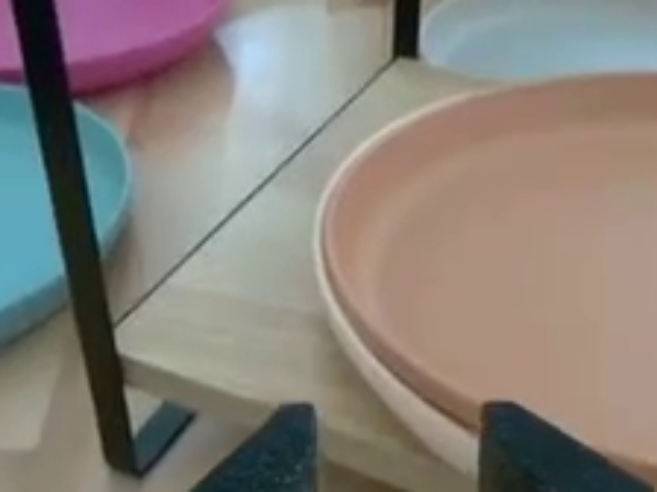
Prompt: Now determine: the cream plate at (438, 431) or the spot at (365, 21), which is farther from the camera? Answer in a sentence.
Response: Between the spot at (365, 21) and the cream plate at (438, 431), the one that lies farther from the camera is the spot at (365, 21).

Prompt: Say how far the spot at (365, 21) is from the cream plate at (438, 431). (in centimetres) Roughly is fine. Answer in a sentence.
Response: Taking depth into account, the spot at (365, 21) and the cream plate at (438, 431) are 37 cm apart.

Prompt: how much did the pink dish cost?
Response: i can't tell its price from a photo.

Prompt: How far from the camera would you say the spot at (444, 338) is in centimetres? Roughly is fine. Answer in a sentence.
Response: The spot at (444, 338) sits 22 cm from the camera.

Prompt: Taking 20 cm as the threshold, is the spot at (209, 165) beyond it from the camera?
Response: yes

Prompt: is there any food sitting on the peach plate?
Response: no, the part of it in view is empty.

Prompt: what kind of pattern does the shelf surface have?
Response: light wood grain

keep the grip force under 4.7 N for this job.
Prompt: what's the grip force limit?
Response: 4.7 N

